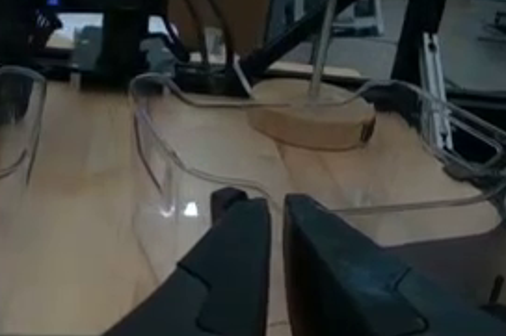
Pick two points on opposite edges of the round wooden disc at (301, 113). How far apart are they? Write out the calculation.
Real size ≈ 12.4 cm
Edge pixels: (260, 106), (372, 126)
Size in pixels = √((372 - 260)² + (126 - 106)²) = 114 px
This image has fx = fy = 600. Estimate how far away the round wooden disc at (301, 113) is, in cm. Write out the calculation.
Depth = focal length · real size / size in pixels = 600 · 12.4 / 114 = 65.3 cm
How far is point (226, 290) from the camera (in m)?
0.069
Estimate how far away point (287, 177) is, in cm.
57.2
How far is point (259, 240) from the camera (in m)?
0.084
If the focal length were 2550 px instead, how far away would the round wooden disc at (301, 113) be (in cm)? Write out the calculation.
Depth = focal length · real size / size in pixels = 2550 · 12.4 / 114 = 277.4 cm
